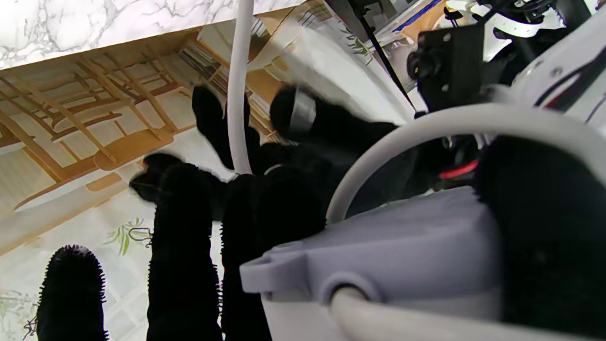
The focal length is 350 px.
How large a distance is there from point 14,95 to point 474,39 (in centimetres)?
81.5

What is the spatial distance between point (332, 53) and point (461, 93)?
1.104m

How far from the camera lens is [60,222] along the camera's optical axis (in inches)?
21.14

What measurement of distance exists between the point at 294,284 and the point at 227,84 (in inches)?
37.83

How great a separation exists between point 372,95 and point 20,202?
1.080m

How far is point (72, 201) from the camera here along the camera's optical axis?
1.855 feet

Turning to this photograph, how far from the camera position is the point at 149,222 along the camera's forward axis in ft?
2.027

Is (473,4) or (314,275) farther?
(473,4)

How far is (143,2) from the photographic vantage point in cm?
44.9

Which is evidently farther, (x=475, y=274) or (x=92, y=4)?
(x=92, y=4)

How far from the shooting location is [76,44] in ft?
1.411

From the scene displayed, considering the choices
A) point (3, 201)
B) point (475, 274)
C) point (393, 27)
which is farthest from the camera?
point (393, 27)

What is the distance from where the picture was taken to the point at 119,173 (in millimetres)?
642

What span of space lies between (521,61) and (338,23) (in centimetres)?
66.3

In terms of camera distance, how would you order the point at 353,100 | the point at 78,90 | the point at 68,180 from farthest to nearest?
the point at 353,100 → the point at 78,90 → the point at 68,180

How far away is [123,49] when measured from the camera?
0.884 meters

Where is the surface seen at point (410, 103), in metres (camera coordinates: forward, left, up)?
(1.320, -0.380, 0.236)

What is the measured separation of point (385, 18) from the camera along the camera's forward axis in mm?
2260

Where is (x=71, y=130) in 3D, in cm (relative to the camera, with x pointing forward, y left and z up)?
(64.5, 45.7, 7.9)

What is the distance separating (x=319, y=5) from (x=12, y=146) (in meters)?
1.100

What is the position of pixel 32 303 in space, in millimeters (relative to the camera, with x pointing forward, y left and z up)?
(461, 398, -195)

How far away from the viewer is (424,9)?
236.6cm
